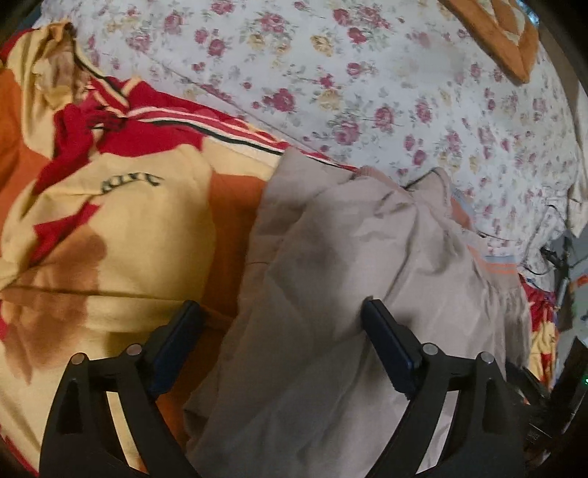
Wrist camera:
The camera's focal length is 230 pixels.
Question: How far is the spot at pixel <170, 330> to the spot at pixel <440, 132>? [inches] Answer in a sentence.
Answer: The distance from the spot at pixel <170, 330> to the spot at pixel <440, 132> is 12.7 inches.

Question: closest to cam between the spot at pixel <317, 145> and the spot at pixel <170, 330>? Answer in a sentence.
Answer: Comparing the spot at pixel <317, 145> and the spot at pixel <170, 330>, the smaller distance from the camera belongs to the spot at pixel <170, 330>.

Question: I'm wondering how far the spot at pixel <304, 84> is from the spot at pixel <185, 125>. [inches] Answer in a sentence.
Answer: The distance of the spot at pixel <185, 125> from the spot at pixel <304, 84> is about 4.9 inches.

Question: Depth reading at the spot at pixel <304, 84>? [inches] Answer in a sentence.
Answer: The spot at pixel <304, 84> sits 7.4 inches from the camera.

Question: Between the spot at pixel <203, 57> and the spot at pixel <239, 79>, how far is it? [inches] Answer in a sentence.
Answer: The distance from the spot at pixel <239, 79> to the spot at pixel <203, 57> is 1.9 inches.

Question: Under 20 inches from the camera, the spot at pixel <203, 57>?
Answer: yes

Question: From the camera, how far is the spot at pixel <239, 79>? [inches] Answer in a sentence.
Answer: The spot at pixel <239, 79> sits 7.2 inches from the camera.

